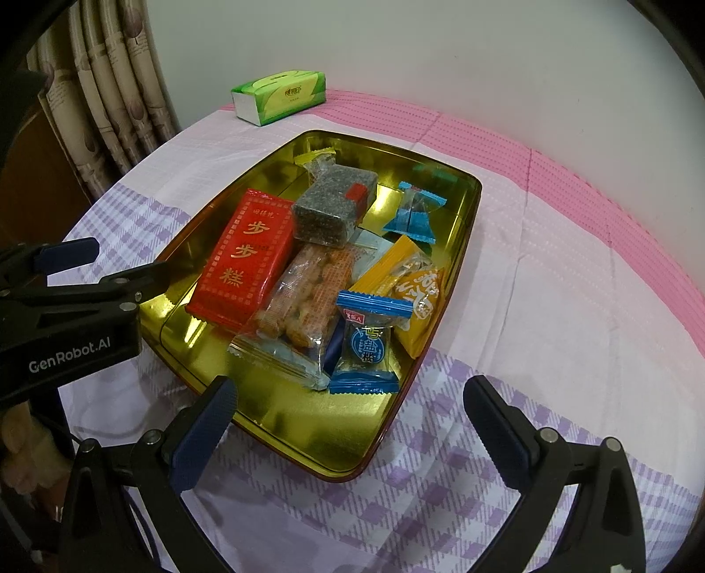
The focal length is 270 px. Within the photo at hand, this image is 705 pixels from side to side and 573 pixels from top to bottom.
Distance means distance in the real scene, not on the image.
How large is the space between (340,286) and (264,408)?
88 mm

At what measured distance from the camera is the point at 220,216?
0.192m

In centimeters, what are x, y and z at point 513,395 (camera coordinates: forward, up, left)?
(15.4, -6.6, -11.2)

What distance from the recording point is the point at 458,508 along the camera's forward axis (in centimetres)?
11.8

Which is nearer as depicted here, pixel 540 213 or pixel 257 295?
pixel 257 295

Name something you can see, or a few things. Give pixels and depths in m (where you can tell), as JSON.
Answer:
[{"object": "blue candy", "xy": [368, 344], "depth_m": 0.145}, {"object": "clear-wrapped peanut bar", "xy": [304, 304]}, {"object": "gold tin", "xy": [282, 414], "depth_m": 0.150}, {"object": "red packet", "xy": [245, 260], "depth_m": 0.173}, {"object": "patterned curtain", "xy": [115, 79]}, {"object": "green tissue pack", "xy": [280, 97], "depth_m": 0.328}]

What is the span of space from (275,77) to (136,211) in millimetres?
306

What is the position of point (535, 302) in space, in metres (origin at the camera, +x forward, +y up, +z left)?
(0.192, -0.003, -0.156)

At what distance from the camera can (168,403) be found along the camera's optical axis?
149 mm

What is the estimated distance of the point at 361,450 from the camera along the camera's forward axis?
0.461ft

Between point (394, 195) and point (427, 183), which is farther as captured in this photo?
point (394, 195)

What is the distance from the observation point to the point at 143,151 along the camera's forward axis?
2.245 feet

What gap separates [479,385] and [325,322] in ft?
0.283

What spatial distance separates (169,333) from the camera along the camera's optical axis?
17.4cm

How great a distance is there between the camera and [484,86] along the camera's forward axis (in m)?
0.293

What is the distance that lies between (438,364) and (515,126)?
16.22 inches

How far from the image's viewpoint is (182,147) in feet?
1.112

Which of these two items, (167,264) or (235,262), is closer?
(167,264)
